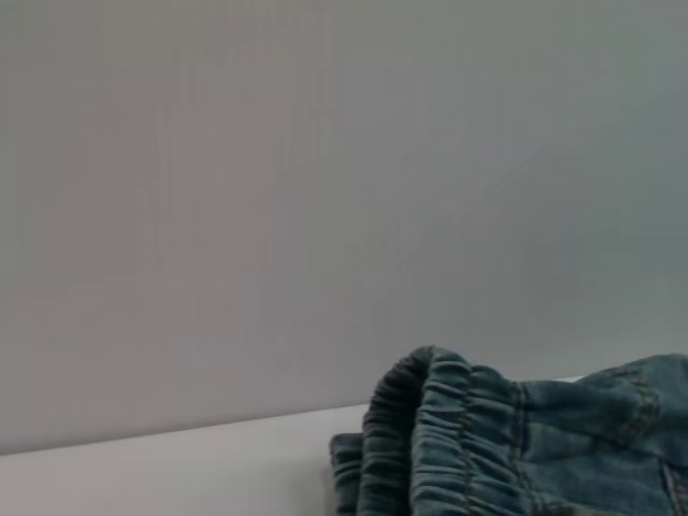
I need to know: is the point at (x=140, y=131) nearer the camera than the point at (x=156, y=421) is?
yes
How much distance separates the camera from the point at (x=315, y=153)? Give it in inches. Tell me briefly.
I'd say 12.0 inches.
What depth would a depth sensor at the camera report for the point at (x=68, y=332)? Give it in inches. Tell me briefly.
I'd say 12.0 inches.
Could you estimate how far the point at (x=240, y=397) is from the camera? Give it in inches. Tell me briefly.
About 13.4 inches from the camera.
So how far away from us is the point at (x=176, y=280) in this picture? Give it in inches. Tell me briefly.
Maybe 12.2 inches.
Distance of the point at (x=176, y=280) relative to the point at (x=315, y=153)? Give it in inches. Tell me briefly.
They're about 3.5 inches apart.
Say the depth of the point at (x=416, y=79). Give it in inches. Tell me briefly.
12.0 inches.
